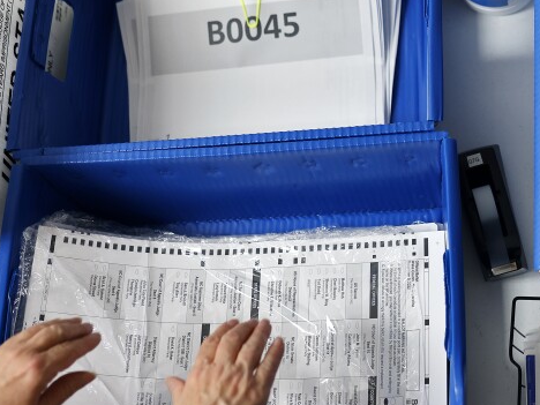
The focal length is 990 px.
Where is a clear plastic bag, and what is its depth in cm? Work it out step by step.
Location: (278, 279)
Endpoints: (12, 321), (444, 352)
Size in pixels = sqrt((444 - 12)^2 + (352 - 321)^2) = 433 px
Actual size ≈ 41.1 cm
Depth = focal length * actual size / size in pixels = 990 * 41.1 / 433 = 94.0 cm
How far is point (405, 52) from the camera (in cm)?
104.1
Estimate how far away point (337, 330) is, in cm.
93.7
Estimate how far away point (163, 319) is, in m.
0.960
